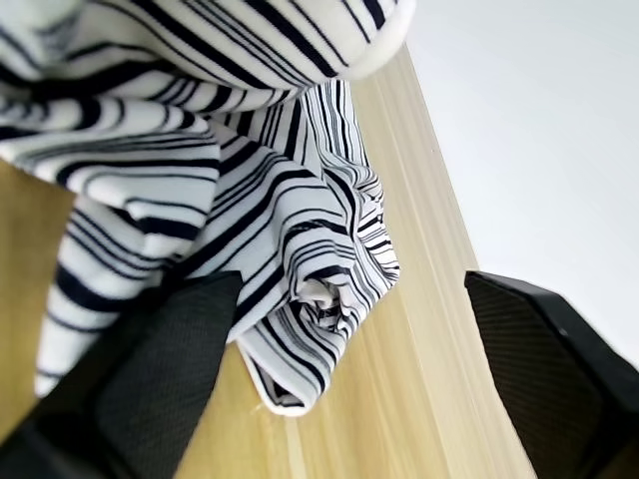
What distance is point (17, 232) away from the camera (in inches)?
3.78

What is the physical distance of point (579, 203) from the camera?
501mm

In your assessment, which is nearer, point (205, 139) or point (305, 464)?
point (205, 139)

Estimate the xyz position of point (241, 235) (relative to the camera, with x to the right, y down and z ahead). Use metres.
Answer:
(-0.033, -0.008, 0.112)

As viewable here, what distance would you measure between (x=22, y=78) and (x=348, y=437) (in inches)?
7.63

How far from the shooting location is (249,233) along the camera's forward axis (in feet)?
0.374

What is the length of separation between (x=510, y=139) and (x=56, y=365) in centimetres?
65.7

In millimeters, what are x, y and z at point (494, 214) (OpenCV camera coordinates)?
(303, -78, 556)

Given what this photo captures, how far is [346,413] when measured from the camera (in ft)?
0.585

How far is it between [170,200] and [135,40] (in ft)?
0.121

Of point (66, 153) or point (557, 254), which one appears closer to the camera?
point (66, 153)

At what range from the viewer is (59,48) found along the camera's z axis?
6.4cm

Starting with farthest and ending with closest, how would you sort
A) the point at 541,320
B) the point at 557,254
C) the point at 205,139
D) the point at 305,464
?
the point at 557,254
the point at 305,464
the point at 205,139
the point at 541,320

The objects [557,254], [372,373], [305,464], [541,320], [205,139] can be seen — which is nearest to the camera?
[541,320]

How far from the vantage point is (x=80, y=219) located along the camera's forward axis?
2.83 inches

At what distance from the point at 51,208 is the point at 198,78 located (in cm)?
6.9

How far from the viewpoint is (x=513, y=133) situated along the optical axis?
0.542 m

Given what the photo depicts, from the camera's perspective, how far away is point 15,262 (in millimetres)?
94

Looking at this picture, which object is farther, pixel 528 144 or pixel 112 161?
pixel 528 144

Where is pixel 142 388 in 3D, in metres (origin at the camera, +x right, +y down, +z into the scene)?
(-0.039, 0.027, 0.063)

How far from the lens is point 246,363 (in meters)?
0.127

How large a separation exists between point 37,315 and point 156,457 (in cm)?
6.5

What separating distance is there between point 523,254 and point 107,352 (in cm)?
61.5
